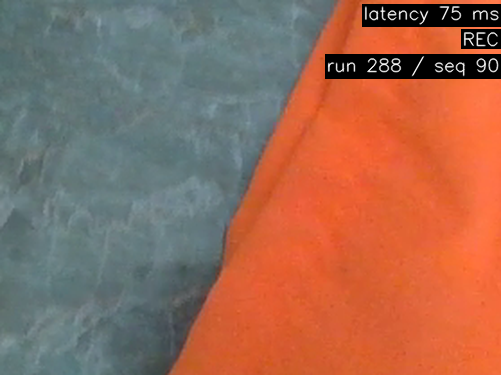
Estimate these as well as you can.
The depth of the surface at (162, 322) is 159 millimetres.
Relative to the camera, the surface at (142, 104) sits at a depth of 166 millimetres.
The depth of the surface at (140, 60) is 168 millimetres.
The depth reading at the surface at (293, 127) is 170 millimetres.
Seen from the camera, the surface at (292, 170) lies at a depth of 166 millimetres.
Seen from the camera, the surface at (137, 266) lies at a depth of 160 millimetres.
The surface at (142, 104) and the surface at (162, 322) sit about 51 millimetres from each other.
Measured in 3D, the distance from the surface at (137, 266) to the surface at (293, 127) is 49 millimetres.
